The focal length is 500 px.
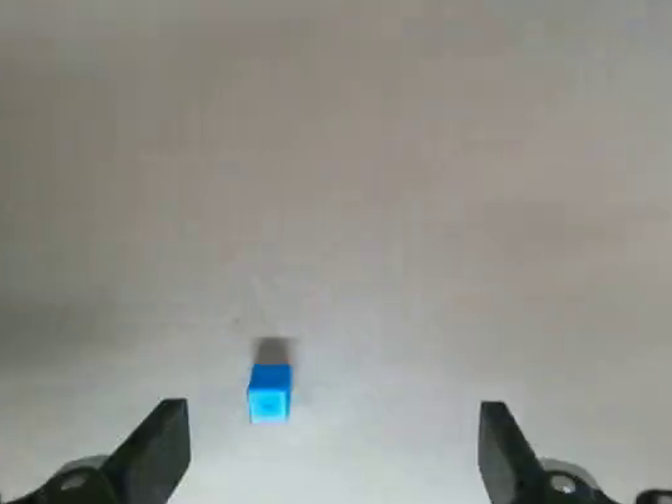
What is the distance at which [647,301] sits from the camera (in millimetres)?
248

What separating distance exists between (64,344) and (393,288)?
171 mm

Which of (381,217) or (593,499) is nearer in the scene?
(593,499)

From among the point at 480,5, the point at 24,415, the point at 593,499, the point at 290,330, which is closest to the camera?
the point at 593,499

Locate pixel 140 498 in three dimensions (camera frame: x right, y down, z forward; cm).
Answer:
(-4.4, 5.6, 11.4)

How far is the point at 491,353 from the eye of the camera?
259 millimetres

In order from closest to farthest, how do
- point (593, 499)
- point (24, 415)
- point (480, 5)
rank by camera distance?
point (593, 499), point (480, 5), point (24, 415)

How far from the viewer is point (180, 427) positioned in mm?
137

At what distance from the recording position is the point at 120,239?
23.8cm

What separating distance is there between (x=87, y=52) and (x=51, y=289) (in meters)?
0.114

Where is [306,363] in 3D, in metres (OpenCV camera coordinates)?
(-0.015, 0.059, 0.262)

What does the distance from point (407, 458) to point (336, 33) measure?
23.1 centimetres

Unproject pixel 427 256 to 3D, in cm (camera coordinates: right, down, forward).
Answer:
(4.5, 0.2, 23.9)

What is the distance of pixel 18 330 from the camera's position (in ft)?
0.841

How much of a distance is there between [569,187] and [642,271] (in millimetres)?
63

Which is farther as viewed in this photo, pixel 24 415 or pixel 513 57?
pixel 24 415

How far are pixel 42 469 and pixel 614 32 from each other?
0.368 meters

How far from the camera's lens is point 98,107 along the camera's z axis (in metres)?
0.215

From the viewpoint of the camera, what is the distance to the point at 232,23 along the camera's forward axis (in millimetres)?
202

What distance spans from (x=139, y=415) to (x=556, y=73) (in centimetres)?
27.1

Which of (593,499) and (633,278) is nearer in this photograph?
(593,499)

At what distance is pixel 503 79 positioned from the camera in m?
0.208

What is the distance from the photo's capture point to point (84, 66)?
209 millimetres
